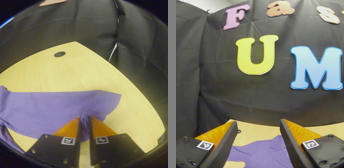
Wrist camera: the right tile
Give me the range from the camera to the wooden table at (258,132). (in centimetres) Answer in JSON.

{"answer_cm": 64}

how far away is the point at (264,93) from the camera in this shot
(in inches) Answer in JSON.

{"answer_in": 27}

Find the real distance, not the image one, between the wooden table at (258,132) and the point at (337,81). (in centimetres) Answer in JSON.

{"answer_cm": 70}

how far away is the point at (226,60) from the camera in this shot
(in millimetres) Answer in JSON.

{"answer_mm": 805}

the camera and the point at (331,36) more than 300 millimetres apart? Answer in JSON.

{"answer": true}

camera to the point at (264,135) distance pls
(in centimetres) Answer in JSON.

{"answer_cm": 59}

